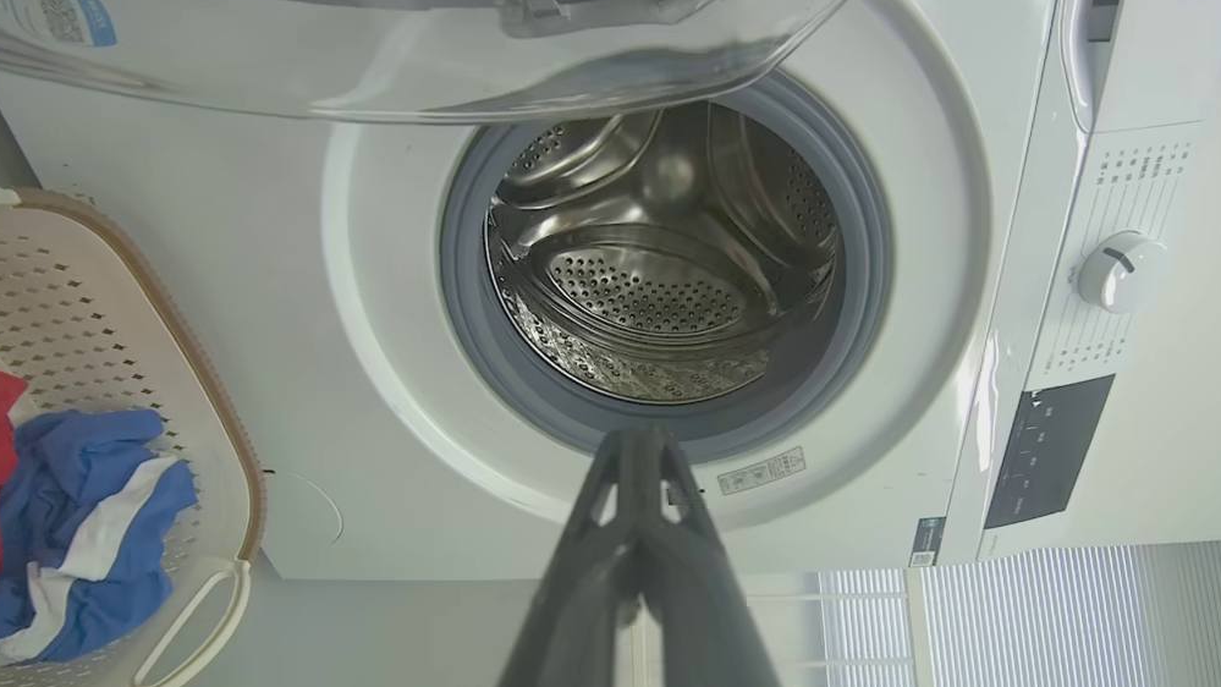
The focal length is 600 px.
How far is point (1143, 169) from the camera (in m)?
0.40
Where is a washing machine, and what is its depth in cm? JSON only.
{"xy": [529, 214], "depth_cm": 82.1}
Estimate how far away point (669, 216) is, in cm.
81.7
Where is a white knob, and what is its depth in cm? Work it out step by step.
Position in the image: (1127, 263)
Edge pixels: (1096, 305), (1149, 238)
Apparent span = √((1149 − 1096)² + (305 − 238)²) = 85 px
True span ≈ 5.9 cm
Distance from the camera = focal length × true span ÷ apparent span = 600 × 5.9 ÷ 85 = 41.6 cm
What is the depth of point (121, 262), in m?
0.38
